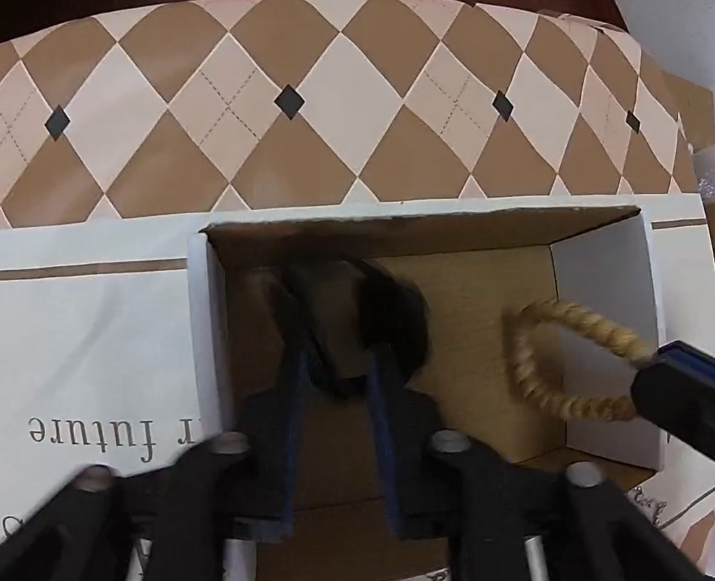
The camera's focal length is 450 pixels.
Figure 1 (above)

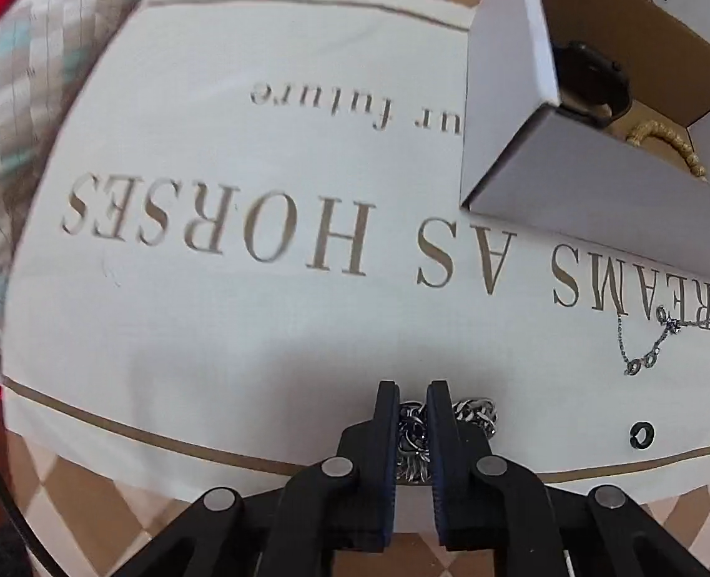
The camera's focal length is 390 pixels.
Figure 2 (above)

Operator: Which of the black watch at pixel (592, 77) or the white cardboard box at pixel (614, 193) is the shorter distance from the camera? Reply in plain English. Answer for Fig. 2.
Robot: That would be the white cardboard box.
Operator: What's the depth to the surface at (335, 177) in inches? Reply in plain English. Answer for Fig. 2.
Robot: Around 5.8 inches.
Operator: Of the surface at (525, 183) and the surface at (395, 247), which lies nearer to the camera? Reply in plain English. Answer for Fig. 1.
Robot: The surface at (395, 247) is closer.
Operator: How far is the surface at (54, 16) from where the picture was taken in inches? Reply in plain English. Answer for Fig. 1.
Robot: Close to 22.2 inches.
